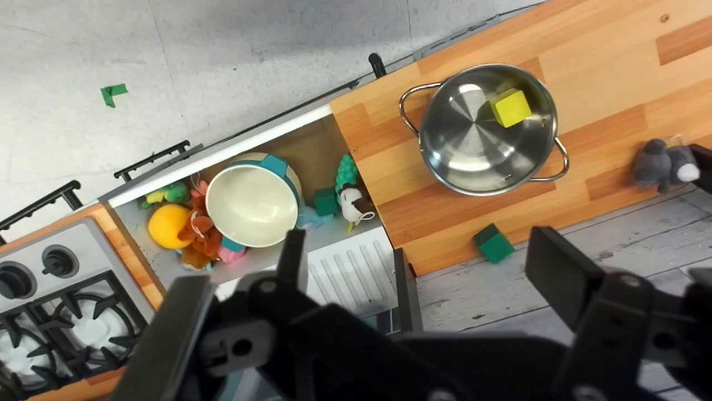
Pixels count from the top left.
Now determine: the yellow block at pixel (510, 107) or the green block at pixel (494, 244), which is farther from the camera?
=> The green block.
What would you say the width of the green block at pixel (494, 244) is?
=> 4.3 centimeters.
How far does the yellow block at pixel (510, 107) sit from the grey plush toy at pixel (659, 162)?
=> 17.3 centimeters.
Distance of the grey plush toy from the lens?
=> 43.9 centimeters.
